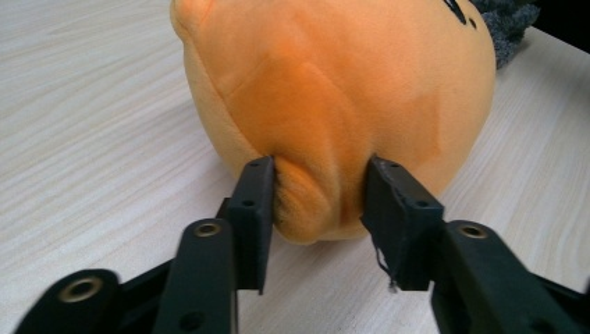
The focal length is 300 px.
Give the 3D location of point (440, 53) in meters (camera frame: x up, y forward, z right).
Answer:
(0.037, 0.097, 0.047)

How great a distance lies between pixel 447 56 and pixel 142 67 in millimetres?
205

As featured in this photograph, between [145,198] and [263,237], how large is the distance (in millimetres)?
113

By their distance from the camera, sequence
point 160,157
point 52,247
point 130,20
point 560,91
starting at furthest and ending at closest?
1. point 560,91
2. point 130,20
3. point 160,157
4. point 52,247

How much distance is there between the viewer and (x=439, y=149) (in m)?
0.106

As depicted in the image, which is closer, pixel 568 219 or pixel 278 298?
pixel 278 298

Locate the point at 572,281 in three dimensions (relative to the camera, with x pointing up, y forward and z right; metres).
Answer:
(-0.066, 0.173, 0.159)

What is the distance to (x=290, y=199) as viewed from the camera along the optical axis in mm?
94

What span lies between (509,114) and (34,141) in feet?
1.128

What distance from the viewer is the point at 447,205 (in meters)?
0.190

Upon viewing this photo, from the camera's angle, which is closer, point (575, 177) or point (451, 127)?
point (451, 127)

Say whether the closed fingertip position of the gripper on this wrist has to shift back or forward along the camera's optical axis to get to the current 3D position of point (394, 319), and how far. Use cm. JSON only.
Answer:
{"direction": "forward", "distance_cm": 3.3}

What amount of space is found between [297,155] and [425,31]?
0.057m

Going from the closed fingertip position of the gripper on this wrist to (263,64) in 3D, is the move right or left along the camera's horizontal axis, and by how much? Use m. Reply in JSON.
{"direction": "left", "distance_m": 0.019}

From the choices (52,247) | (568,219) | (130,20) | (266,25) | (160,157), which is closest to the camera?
(266,25)

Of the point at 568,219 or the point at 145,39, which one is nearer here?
the point at 568,219

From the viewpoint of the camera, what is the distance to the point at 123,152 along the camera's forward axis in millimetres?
177

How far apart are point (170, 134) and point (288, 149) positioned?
0.406 feet

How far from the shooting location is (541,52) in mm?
327

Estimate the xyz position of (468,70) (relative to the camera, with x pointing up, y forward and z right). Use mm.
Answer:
(34, 106, 61)

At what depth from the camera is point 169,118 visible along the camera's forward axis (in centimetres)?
19.6

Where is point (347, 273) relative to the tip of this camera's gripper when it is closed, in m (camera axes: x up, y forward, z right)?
(-0.047, 0.043, 0.017)

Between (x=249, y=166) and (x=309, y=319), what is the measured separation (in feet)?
0.293

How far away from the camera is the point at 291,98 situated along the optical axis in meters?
0.089

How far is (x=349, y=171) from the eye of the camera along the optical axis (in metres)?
0.097

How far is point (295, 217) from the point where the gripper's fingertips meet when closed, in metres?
0.023

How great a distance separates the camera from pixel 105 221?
0.152 meters
